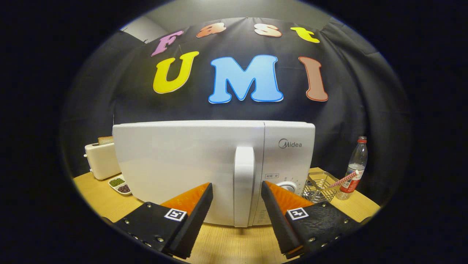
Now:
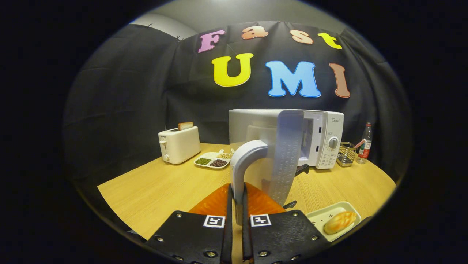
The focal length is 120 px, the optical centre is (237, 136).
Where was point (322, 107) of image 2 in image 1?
[287, 115]
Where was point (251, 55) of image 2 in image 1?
[197, 53]
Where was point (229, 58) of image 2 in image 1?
[173, 59]
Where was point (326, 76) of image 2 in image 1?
[293, 73]
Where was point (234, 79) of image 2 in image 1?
[171, 83]
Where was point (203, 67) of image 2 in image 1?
[149, 71]
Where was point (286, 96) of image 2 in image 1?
[232, 102]
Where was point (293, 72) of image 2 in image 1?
[244, 69]
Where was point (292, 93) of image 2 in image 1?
[240, 97]
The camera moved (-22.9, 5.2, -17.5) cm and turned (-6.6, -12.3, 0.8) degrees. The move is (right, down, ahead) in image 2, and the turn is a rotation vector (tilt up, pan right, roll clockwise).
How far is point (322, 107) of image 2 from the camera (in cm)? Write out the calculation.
In image 1: (287, 115)
Lens distortion: too large to triangulate
Depth by eye ≈ 58.2 cm
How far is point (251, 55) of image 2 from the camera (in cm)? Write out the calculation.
In image 1: (197, 53)
Lens distortion: too large to triangulate
Depth by eye ≈ 64.1 cm
